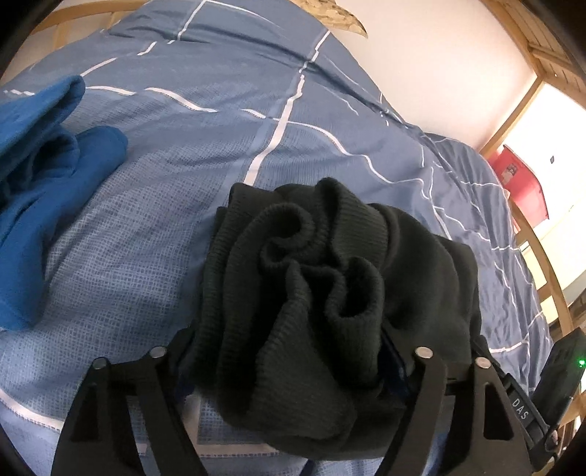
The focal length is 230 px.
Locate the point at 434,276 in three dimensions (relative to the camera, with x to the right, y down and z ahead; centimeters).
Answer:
(8.2, 1.6, 10.9)

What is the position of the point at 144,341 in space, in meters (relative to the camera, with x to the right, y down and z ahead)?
(-0.072, 0.045, 0.087)

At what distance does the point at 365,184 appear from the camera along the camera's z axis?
24.2cm

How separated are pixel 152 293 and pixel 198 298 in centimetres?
2.5

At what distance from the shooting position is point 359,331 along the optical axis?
7.2 cm

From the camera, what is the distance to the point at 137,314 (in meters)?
0.088

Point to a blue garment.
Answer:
(40,183)

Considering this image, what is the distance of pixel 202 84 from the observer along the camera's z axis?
0.200m

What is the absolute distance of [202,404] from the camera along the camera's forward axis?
8.3 cm

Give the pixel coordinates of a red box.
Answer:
[520,179]

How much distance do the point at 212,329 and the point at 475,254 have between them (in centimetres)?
48.5

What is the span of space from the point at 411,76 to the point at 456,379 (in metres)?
1.150

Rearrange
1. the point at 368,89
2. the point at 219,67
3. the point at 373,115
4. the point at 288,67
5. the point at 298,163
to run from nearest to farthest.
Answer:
the point at 298,163 → the point at 219,67 → the point at 288,67 → the point at 373,115 → the point at 368,89

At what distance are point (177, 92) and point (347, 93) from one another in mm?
545

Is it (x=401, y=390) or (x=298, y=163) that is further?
(x=298, y=163)

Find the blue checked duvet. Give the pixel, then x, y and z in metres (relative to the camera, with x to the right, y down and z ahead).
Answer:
(256, 110), at (-0.037, -0.149, 0.207)

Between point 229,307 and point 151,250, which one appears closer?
point 229,307

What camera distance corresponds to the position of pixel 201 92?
19.1 centimetres

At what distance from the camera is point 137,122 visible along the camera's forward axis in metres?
0.140

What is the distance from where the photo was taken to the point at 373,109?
1.996 feet
